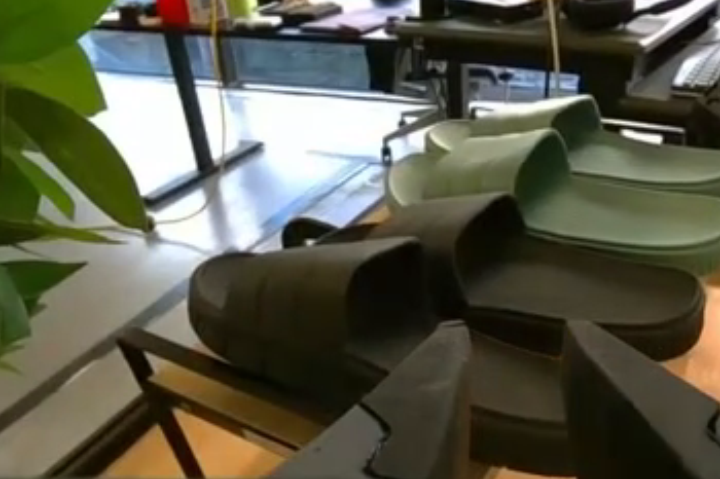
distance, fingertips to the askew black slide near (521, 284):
11 inches
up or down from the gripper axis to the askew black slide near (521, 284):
down
